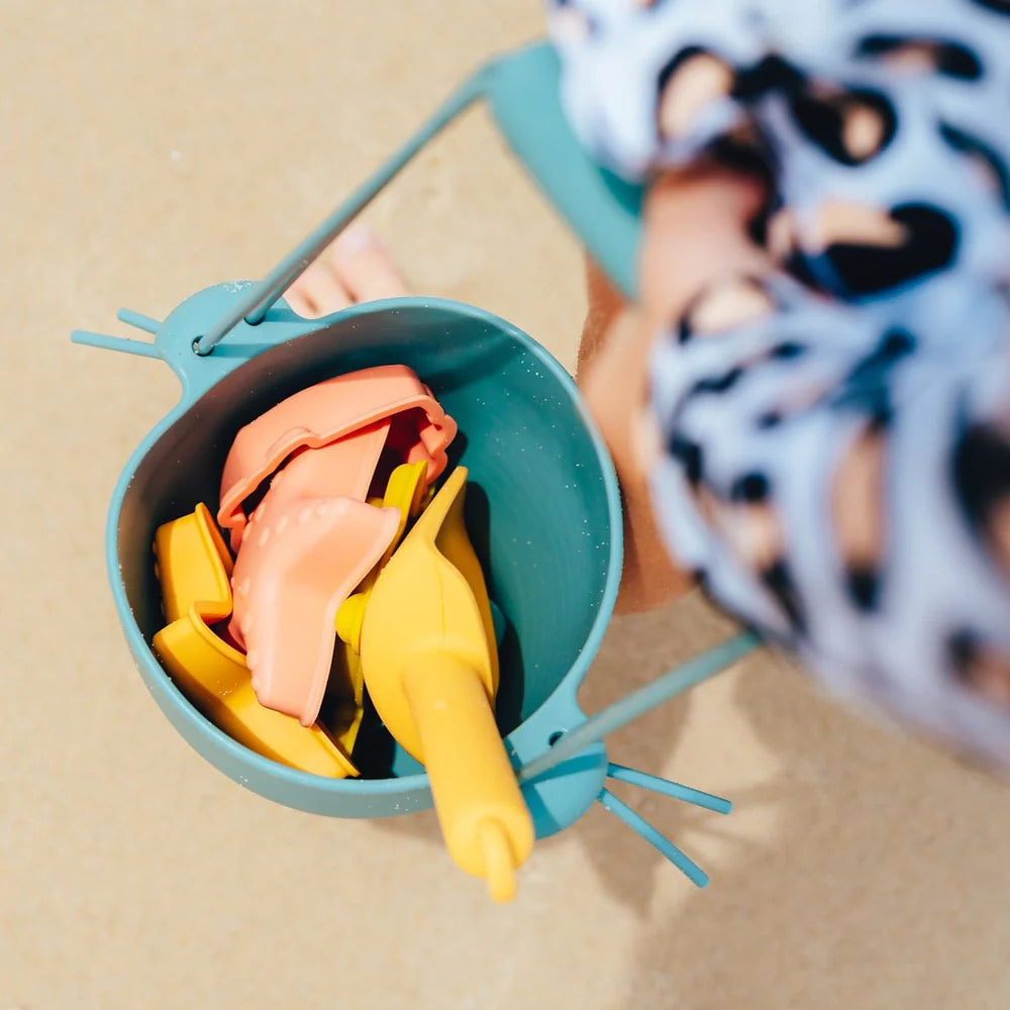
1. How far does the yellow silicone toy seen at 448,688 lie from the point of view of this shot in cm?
47.3
